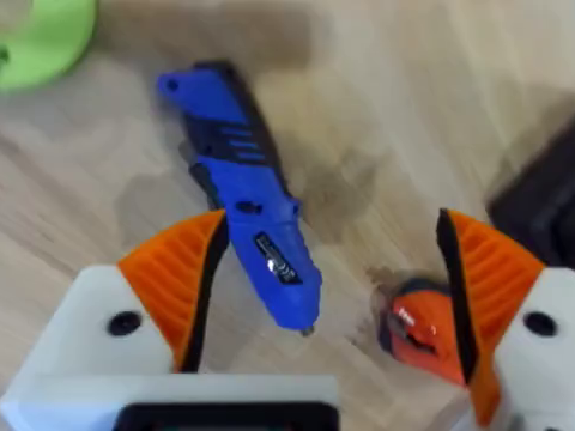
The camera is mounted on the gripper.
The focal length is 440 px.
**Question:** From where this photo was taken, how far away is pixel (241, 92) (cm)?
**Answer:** 27.0cm

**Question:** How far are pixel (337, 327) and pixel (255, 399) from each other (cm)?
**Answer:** 31.3cm

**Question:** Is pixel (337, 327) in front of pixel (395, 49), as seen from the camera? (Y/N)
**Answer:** N

